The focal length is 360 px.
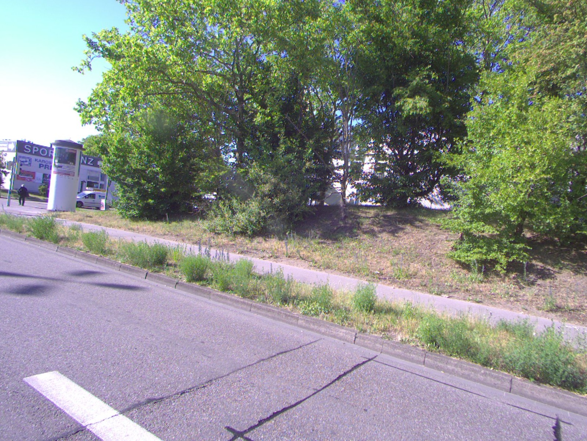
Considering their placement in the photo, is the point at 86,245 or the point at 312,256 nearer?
the point at 86,245

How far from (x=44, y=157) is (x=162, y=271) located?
172 feet

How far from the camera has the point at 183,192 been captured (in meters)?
16.7

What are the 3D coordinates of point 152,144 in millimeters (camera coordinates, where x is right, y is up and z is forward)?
(-6100, 3180, 16311)

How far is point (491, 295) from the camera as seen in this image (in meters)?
8.30

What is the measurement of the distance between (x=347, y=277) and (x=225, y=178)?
7386 millimetres

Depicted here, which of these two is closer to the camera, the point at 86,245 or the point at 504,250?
the point at 504,250

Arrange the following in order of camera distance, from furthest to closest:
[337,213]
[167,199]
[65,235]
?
[167,199] > [337,213] > [65,235]

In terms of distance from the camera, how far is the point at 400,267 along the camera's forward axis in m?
9.93

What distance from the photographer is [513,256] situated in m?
9.82

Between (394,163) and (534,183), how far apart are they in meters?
6.24

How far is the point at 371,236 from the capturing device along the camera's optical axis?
12609 mm

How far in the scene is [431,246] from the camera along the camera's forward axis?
11.2 metres

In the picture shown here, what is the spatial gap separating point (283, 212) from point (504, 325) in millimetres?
9475

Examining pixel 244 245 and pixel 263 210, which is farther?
pixel 263 210

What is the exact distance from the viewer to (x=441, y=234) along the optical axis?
472 inches

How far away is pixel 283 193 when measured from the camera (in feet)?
48.0

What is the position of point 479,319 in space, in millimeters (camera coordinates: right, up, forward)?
(3111, -1595, 5819)

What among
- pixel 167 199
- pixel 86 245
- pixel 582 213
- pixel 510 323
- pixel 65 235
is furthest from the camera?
pixel 167 199

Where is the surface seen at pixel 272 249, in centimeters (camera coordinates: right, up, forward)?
(-67, -93, 1206)

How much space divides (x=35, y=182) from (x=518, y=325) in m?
58.2

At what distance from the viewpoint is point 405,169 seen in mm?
15689

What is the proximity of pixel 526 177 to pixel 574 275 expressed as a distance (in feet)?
9.80
